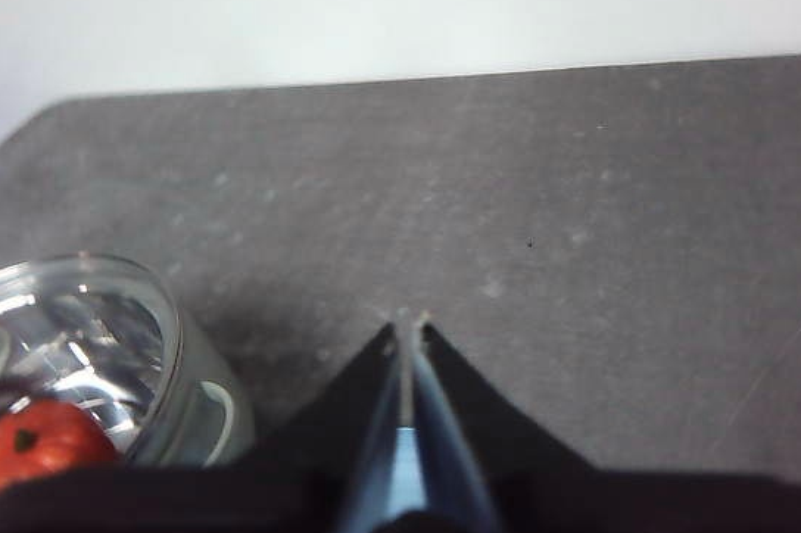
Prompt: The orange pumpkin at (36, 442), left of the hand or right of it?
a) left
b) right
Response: a)

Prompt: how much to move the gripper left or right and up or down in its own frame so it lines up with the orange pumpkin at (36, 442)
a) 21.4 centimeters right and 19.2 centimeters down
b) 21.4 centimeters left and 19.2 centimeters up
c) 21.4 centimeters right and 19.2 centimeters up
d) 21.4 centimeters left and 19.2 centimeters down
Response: d)

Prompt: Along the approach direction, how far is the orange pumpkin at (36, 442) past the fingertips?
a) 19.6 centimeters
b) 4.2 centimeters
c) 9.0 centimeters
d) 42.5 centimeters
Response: a)

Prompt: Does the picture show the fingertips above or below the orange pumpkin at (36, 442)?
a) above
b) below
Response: a)

